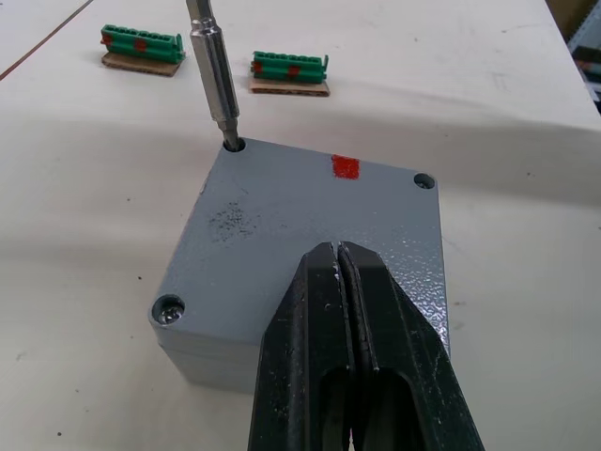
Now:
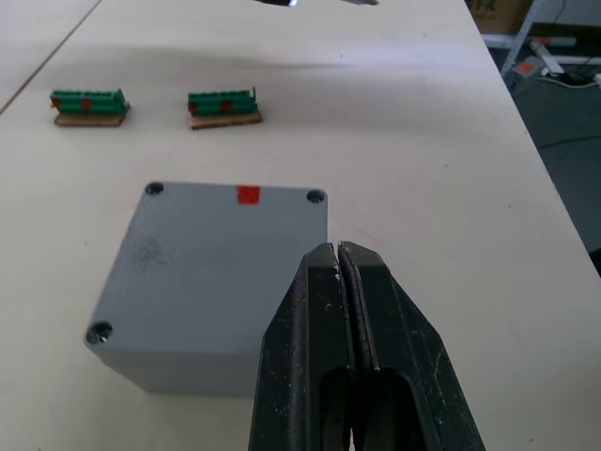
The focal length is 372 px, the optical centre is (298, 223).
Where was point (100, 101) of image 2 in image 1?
[157, 45]
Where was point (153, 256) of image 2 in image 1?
[234, 224]
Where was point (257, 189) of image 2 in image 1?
[356, 163]
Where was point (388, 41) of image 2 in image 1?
[464, 31]
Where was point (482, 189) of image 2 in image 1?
[566, 204]
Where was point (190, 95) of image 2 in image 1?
[256, 53]
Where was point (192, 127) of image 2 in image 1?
[252, 89]
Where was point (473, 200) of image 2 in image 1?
[557, 215]
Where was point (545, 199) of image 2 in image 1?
out of view
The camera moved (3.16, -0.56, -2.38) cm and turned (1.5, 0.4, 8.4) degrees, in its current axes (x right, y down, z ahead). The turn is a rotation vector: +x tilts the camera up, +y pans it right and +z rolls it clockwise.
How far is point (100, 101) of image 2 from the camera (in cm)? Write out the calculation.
In image 1: (157, 45)
Lens distortion: small
With the camera's turn undone = (157, 45) rotated by (-1.5, -0.4, -8.4) degrees = (132, 79)
Shift in x = 132 - 100 = 32 px
Pixels from centre = 132 - 298 = -166 px
Depth = (focal length · move right - pixels from centre · move ahead) / shift = (372 · 3.16 - (-166) · (-2.38)) / 32 = (1175.52 - 395.08) / 32 = 780.44 / 32 = 24.4 cm
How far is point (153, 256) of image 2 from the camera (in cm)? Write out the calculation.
In image 1: (234, 224)
Lens distortion: small
With the camera's turn undone = (234, 224) rotated by (-1.5, -0.4, -8.4) degrees = (233, 243)
Shift in x = 233 - 153 = 80 px
Pixels from centre = 233 - 298 = -65 px
Depth = (focal length · move right - pixels from centre · move ahead) / shift = (372 · 3.16 - (-65) · (-2.38)) / 80 = (1175.52 - 154.7) / 80 = 1020.82 / 80 = 12.8 cm
